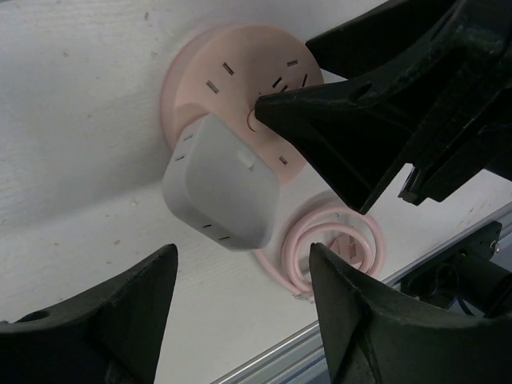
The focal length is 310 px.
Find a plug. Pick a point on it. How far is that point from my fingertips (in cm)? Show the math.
Where the fingertips would meet: pixel (243, 246), depth ~ 14.8 cm
Plug: pixel (220, 188), depth ~ 14.8 cm
Ahead = object depth - fingertip depth = 14.8 - 14.8 = 0.0 cm
Right of the fingertips ~ -1.1 cm
Down from the fingertips ~ -2.7 cm
Straight-line distance = sqrt(ahead**2 + right**2 + down**2) = sqrt(0.0**2 + (-1.1)**2 + (-2.7)**2) = 2.9 cm
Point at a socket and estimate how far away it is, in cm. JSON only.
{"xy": [232, 68], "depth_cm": 16.3}
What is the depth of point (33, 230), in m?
0.175
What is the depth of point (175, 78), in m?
0.161
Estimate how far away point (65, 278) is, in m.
0.195
